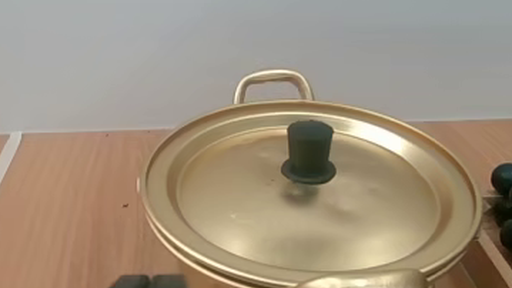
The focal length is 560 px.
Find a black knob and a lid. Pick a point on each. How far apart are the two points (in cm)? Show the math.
Black knob: pixel (310, 166), depth: about 28.0 cm
Lid: pixel (243, 190), depth: about 27.9 cm
Gap in the image plane: about 3.6 cm
Depth gap = 28.0 - 27.9 = 0.1 cm
Straight-line distance = sqrt(gap in the image plane^2 + depth gap^2) = sqrt(3.6^2 + 0.1^2) = 3.6 cm
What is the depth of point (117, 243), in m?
0.364
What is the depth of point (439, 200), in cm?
27.9
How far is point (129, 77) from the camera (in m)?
0.475
